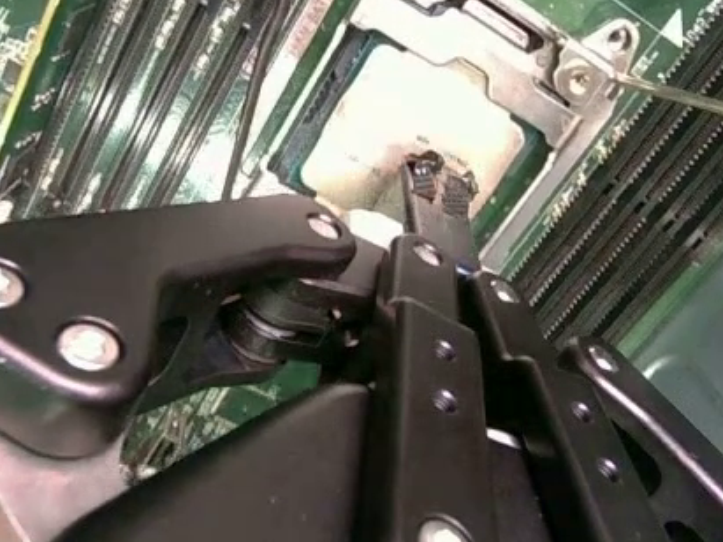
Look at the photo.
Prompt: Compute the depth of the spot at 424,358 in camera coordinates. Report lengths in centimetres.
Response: 9.2

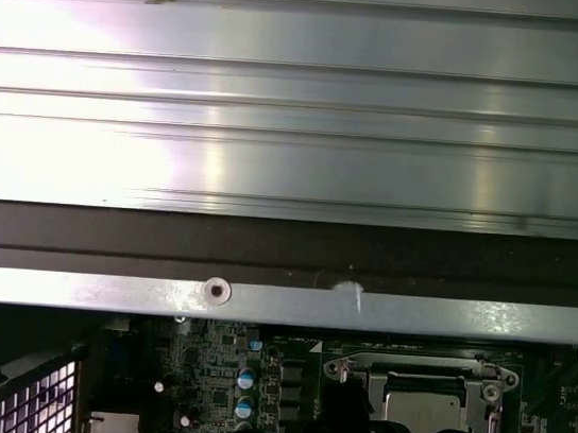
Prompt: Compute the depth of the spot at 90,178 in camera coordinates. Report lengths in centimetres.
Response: 26.3

